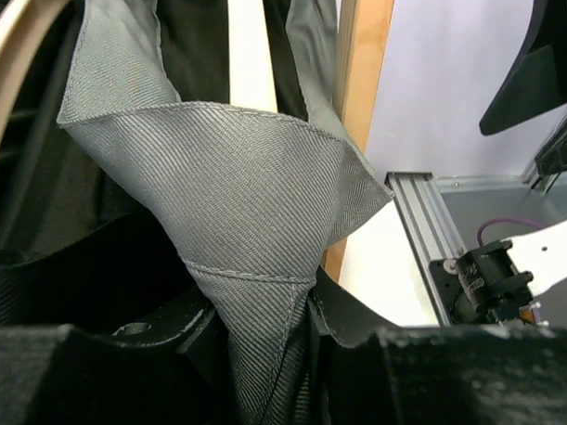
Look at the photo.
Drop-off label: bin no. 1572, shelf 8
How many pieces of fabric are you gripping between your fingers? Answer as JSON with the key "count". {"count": 1}
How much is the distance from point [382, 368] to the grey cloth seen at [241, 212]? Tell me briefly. Just about 0.066 meters.
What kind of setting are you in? You are in a robot workspace with a metal frame and a pale wall behind it.
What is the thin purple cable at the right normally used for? Carrying power or data
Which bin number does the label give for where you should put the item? The label gives bin number 1572.
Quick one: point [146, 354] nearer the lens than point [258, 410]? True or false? true
